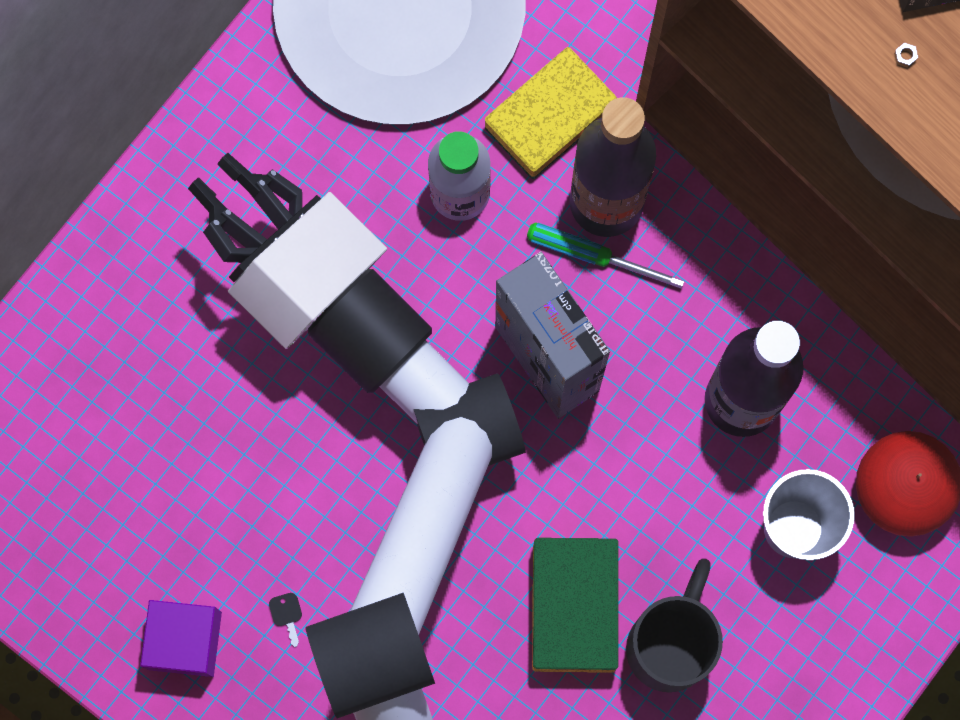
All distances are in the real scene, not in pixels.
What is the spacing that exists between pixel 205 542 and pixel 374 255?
0.266 m

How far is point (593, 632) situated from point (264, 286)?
0.362 meters

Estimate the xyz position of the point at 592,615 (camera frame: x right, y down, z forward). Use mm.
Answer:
(86, 194, 1813)

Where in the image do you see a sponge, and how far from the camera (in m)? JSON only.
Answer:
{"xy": [549, 112], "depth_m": 1.902}

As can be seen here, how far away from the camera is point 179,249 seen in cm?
190.9

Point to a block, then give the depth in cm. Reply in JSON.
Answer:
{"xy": [181, 638], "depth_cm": 179.9}

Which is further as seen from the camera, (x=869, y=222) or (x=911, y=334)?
(x=911, y=334)

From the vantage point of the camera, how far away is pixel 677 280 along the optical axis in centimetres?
189.1

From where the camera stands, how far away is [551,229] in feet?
6.219

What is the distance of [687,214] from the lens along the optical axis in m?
1.913

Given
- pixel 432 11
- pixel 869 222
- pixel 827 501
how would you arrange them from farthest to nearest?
pixel 432 11 → pixel 827 501 → pixel 869 222

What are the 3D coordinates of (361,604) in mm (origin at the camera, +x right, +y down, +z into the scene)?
(-80, 165, 1611)

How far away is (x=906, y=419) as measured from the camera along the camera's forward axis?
1.882m

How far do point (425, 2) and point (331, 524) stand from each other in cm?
43.3

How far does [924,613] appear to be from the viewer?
1.853 metres

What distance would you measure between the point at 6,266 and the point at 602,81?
0.679 m

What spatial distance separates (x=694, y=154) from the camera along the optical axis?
1.914 meters

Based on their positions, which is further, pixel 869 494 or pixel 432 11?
pixel 432 11

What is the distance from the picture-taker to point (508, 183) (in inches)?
75.53
